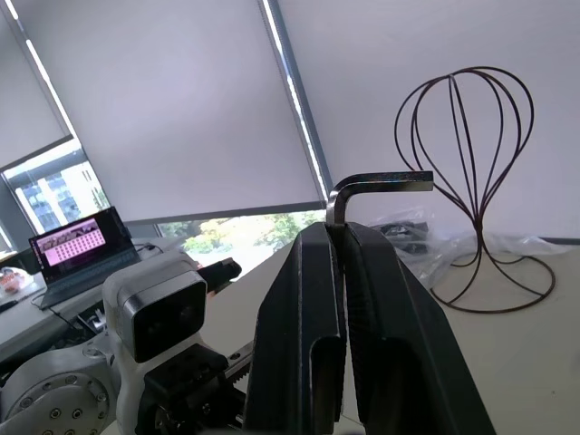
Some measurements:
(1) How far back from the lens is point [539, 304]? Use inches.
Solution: 16.3in.
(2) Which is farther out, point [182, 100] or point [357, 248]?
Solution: Point [182, 100].
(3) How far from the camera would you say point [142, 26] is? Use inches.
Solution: 39.8in.
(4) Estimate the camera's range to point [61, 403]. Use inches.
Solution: 8.5in.
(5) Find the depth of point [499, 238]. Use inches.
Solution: 21.4in.
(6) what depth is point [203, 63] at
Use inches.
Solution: 37.2in.
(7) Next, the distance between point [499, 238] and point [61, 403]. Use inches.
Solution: 22.6in.
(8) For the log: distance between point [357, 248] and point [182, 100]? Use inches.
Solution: 42.5in.
